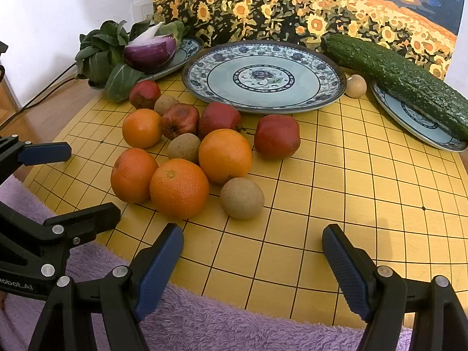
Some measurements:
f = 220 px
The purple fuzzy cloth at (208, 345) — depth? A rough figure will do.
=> 8 cm.
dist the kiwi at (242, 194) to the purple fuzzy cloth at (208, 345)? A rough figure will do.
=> 8 cm.
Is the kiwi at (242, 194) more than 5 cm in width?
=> No.
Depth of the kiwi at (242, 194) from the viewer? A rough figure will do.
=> 12 cm.
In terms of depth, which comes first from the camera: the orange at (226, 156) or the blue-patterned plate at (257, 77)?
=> The orange.
